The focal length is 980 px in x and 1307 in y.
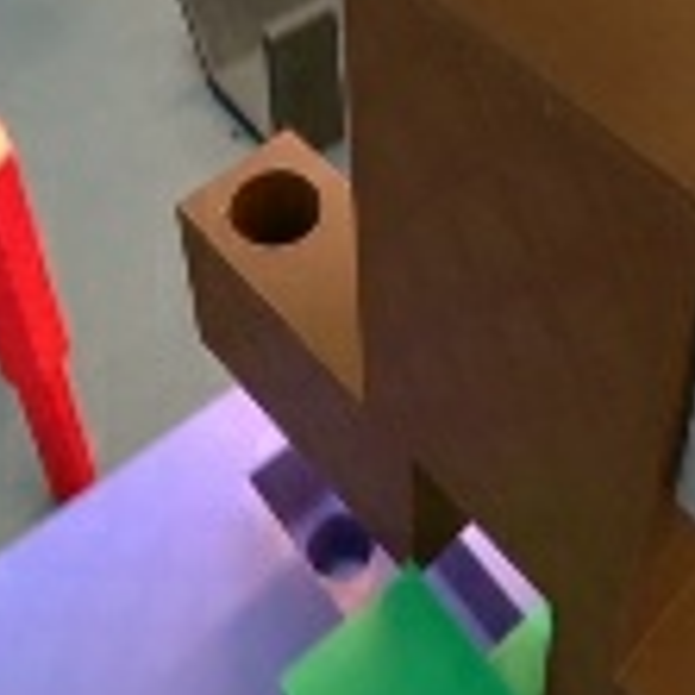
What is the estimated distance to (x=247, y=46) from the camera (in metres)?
0.466

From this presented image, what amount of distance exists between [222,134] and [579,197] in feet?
1.118

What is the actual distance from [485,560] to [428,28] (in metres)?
0.138

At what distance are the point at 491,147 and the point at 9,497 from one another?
0.833ft

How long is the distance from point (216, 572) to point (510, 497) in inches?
4.38

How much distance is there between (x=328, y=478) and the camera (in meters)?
0.218

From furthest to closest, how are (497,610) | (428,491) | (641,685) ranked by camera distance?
(497,610) → (428,491) → (641,685)

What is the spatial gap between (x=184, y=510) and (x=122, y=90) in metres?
0.243

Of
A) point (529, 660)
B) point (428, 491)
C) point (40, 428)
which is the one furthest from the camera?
point (40, 428)

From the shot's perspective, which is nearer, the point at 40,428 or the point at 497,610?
the point at 497,610

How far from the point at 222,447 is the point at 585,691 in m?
0.135

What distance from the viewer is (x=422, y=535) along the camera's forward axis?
0.651ft

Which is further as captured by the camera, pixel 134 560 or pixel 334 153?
pixel 334 153

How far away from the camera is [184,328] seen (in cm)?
38.0

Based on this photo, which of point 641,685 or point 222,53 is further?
point 222,53

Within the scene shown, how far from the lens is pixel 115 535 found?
0.259 m

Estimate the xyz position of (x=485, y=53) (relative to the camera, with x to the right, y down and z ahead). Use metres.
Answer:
(0.017, -0.027, 0.125)

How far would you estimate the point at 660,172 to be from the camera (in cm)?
10.8

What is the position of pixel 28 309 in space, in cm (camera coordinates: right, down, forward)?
(-8.8, -0.7, 29.1)

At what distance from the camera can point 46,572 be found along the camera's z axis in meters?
0.254

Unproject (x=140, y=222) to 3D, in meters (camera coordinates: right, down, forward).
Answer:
(-0.082, -0.037, 0.417)

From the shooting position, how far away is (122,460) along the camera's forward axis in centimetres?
34.6

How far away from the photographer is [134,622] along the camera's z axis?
24.4 centimetres
